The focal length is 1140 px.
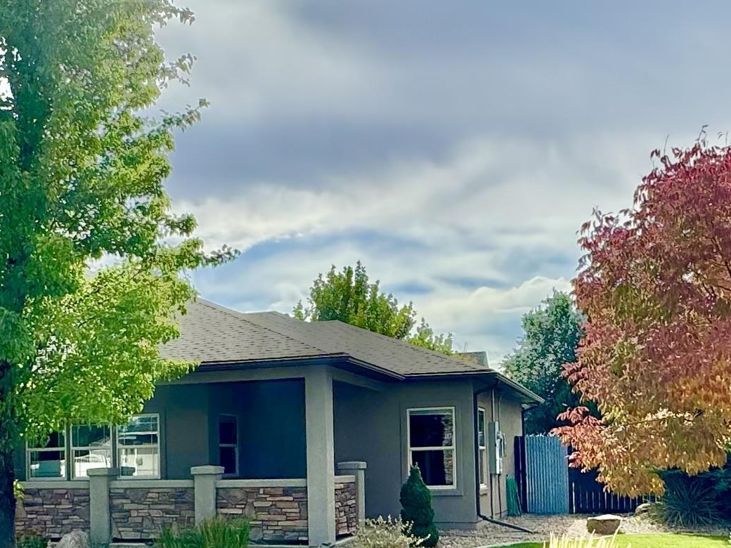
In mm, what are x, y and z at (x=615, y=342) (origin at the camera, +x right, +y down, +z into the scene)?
(2822, 801, 13858)

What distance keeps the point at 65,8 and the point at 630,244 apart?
6.69 m

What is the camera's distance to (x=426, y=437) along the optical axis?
20446 mm

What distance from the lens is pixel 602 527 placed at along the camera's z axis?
62.3ft

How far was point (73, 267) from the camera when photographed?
32.3ft

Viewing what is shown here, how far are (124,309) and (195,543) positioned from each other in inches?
211

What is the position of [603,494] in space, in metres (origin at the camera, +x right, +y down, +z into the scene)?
(4.70, 4.46, 24.06)

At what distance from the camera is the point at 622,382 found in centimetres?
1326

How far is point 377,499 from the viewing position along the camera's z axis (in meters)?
20.3

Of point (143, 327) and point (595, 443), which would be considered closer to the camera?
point (143, 327)

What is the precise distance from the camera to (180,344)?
17990mm

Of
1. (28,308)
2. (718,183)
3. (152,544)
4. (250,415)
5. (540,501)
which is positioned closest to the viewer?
(28,308)

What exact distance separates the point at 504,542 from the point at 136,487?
5540 mm

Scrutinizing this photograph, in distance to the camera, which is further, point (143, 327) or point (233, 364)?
point (233, 364)

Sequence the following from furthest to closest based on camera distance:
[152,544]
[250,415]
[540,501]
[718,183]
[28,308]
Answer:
[540,501] → [250,415] → [152,544] → [718,183] → [28,308]

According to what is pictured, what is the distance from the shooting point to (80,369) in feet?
33.2

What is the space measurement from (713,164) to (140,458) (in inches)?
392

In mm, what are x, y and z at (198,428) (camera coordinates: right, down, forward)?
(-2753, 2557, 18619)

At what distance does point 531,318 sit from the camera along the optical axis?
3445cm

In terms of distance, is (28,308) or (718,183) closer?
(28,308)

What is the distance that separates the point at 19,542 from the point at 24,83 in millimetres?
7710

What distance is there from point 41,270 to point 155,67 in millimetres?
2518

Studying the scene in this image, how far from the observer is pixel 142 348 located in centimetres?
1074
